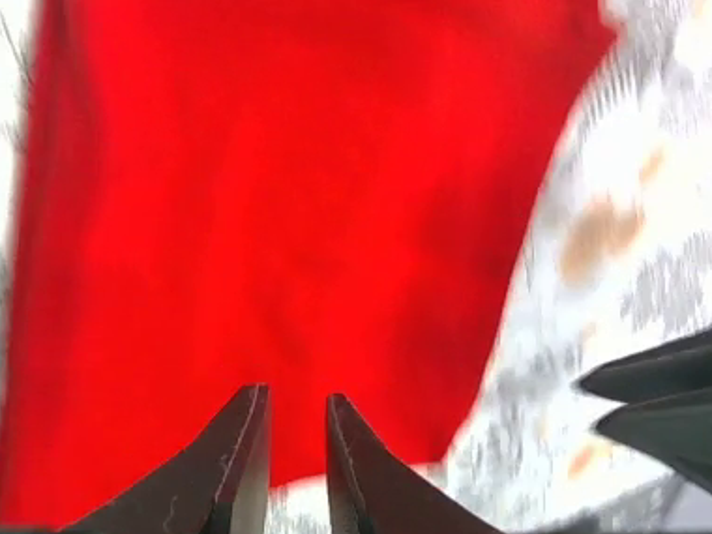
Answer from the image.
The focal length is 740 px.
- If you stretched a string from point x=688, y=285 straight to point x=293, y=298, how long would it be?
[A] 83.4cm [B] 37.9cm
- B
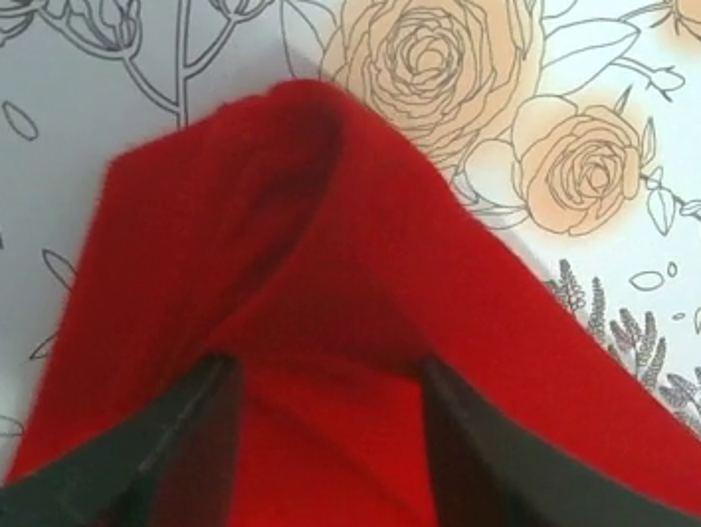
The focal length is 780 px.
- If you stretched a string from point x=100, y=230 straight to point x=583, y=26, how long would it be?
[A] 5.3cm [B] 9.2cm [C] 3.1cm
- B
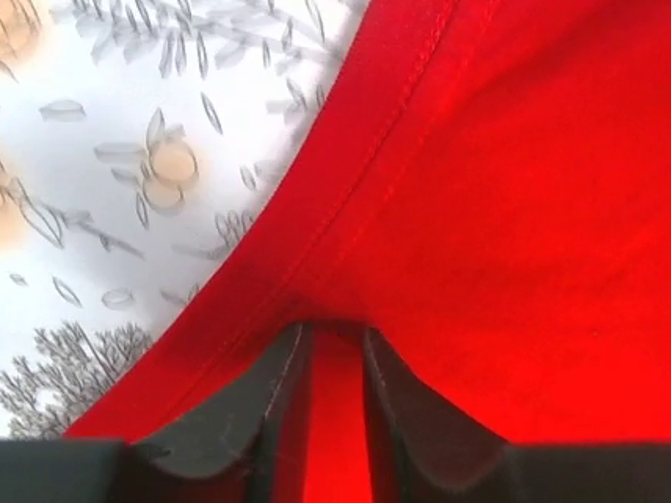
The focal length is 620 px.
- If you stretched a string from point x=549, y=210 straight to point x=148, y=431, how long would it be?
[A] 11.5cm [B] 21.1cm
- A
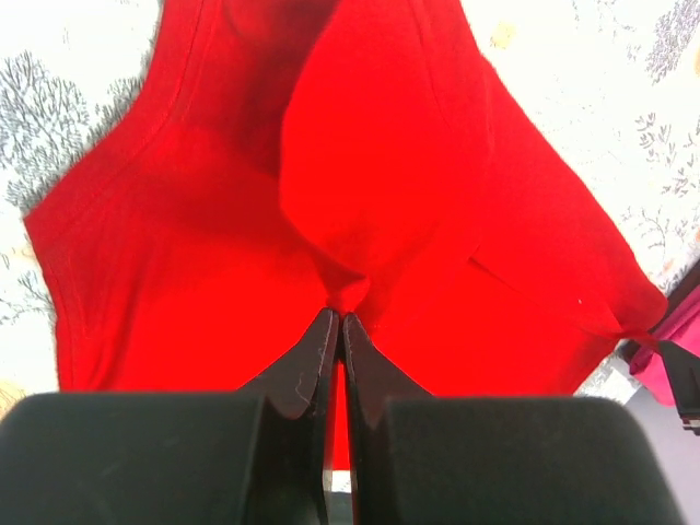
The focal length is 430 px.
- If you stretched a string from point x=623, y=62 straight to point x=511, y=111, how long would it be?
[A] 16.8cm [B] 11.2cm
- B
